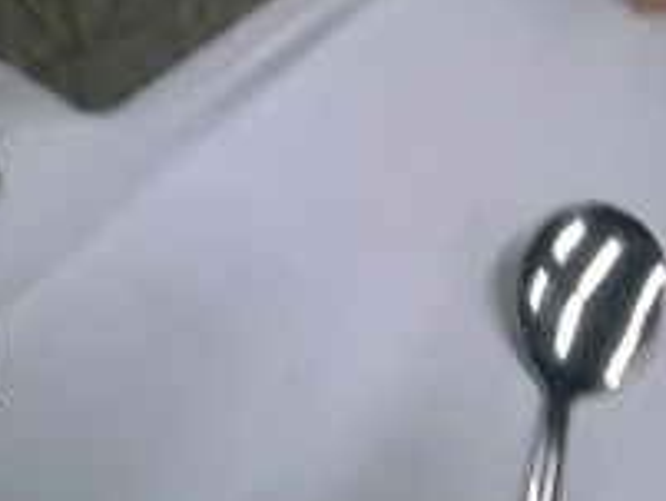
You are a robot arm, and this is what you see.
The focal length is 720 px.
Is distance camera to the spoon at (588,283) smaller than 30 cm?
Yes
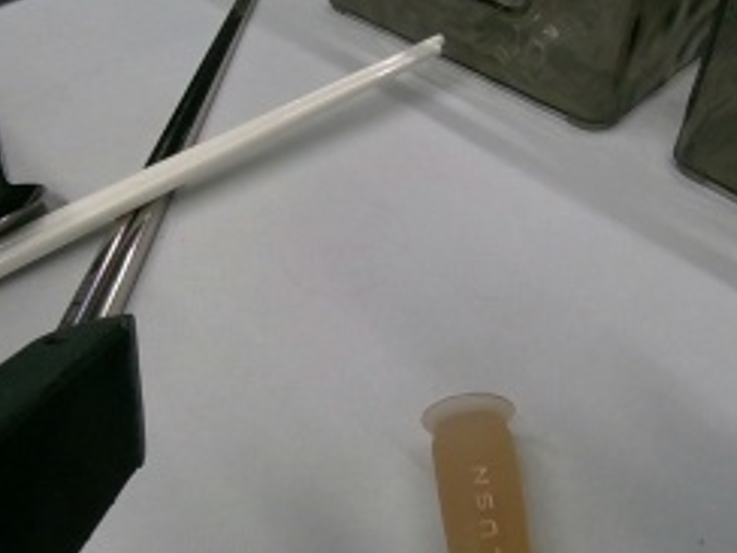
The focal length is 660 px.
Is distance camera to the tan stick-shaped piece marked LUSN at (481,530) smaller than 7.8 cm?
No
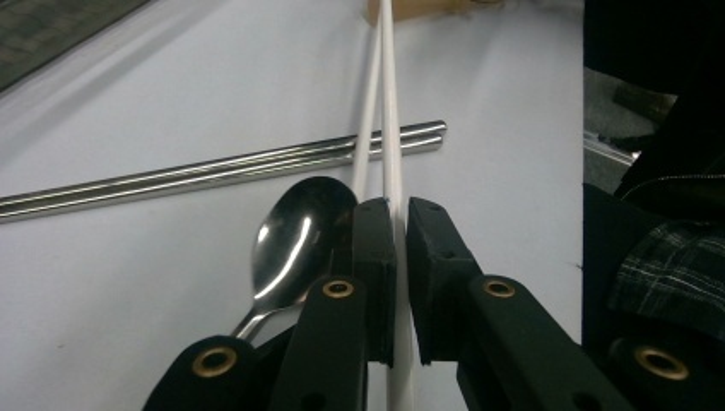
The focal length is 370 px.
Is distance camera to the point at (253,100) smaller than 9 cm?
No
